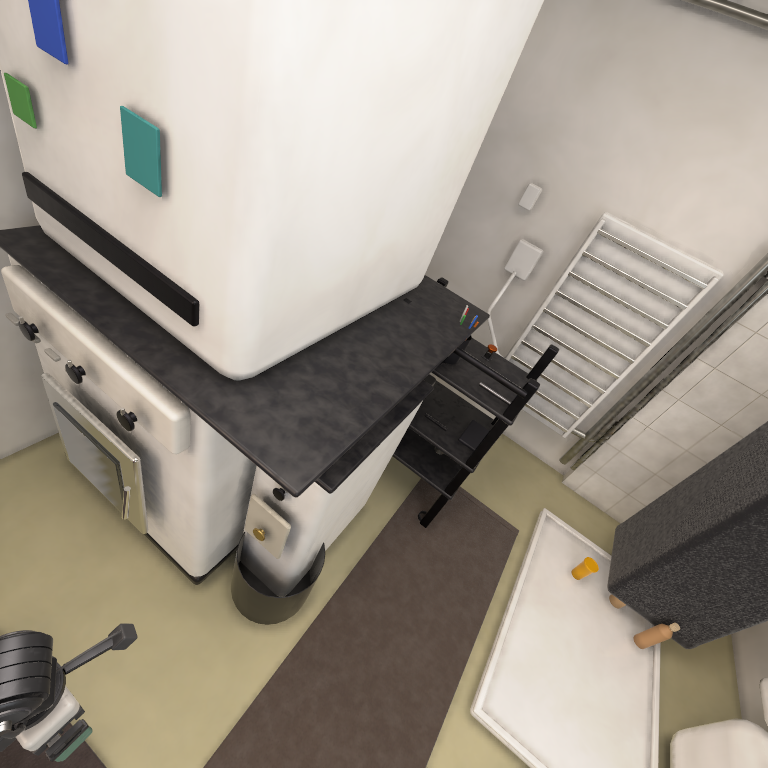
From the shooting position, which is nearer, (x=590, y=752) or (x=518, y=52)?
(x=518, y=52)

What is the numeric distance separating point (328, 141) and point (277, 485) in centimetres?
91.2

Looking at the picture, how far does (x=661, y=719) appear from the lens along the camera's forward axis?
177.0cm

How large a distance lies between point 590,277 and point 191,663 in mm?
2334

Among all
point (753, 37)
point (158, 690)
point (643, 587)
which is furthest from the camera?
point (643, 587)

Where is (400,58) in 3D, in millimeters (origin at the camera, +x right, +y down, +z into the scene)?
(31, -603, 747)

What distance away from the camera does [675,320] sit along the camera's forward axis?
73.41 inches

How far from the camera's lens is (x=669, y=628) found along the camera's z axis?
1.830 meters

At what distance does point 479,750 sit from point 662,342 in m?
1.986

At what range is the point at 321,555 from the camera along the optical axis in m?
1.571

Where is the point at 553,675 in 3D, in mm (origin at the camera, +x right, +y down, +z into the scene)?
(724, 1244, 1721)

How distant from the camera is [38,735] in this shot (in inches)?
18.04

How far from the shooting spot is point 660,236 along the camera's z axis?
188.8 cm

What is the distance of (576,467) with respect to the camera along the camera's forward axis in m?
2.530

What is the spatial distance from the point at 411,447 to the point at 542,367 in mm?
722

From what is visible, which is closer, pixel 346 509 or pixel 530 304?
pixel 346 509

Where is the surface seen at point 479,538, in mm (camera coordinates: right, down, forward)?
(503, 813, 2122)

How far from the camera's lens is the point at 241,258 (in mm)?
759

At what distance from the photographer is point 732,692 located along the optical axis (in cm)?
197.2

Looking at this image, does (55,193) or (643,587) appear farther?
(643,587)

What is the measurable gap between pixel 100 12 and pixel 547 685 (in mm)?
2425

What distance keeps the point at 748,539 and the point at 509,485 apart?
113.5cm

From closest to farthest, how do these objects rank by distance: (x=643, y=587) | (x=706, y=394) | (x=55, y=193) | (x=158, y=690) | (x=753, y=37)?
1. (x=55, y=193)
2. (x=158, y=690)
3. (x=753, y=37)
4. (x=643, y=587)
5. (x=706, y=394)
